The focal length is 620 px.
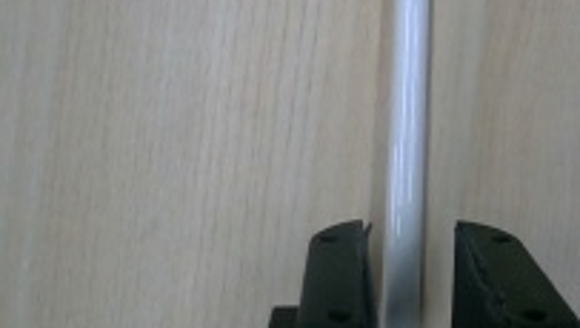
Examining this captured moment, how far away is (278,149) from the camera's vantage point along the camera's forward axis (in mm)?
124

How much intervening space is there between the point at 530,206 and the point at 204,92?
68 mm

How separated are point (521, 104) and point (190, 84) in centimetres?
6.5

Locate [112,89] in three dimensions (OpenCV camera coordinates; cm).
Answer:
(-3.4, -1.4, 12.9)

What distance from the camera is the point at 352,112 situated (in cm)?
12.3

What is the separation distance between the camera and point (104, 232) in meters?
0.128

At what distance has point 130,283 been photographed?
12.6 cm

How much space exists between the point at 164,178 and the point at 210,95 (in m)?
0.019

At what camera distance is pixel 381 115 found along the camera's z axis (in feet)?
0.397

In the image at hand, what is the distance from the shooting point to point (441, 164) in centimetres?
11.5

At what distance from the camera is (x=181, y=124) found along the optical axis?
12.7cm

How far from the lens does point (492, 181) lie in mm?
118

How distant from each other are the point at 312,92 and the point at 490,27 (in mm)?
37

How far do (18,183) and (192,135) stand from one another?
3.6 centimetres

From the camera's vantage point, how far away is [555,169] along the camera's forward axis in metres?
0.116

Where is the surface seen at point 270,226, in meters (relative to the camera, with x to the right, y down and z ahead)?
(-0.004, 0.013, 0.123)

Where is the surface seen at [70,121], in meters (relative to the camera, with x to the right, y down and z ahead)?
(-0.043, -0.008, 0.130)

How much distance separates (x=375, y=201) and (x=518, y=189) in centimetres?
3.1
